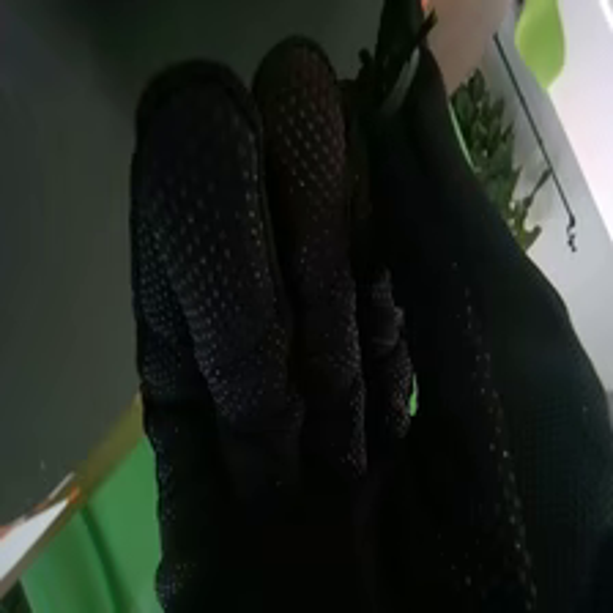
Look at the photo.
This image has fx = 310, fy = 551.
more distant of the spot at pixel <119, 389> / the spot at pixel <543, 138>: spot at pixel <543, 138>
more distant of the spot at pixel <551, 187> / the spot at pixel <47, 275>: spot at pixel <551, 187>
more distant of the spot at pixel <77, 463> / the spot at pixel <518, 88>: spot at pixel <518, 88>
viewer distance to the thin dark stem at pixel <548, 165> (feet): 7.2
distance camera to the spot at pixel <545, 146> (feet): 7.2
the spot at pixel <545, 146> / the thin dark stem at pixel <548, 165> distance (feet): 0.3
